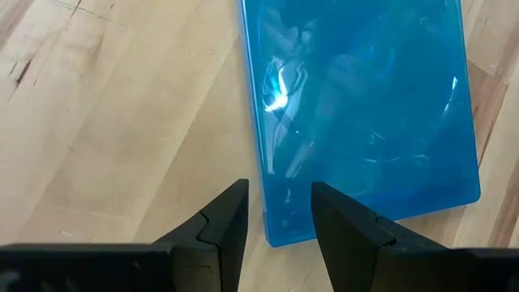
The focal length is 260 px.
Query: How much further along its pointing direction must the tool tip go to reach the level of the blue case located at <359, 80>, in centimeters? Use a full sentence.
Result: The gripper's remaining advance to be level with the blue case located at <359, 80> is 5.4 cm.
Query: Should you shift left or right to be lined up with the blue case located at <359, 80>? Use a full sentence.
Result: In this image, the blue case located at <359, 80> sits on the gripper's right.
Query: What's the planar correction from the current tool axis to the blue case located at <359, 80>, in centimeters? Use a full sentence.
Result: The sideways and vertical offset from the gripper's axis to the blue case located at <359, 80> is 4.4 cm right and 4.1 cm up.
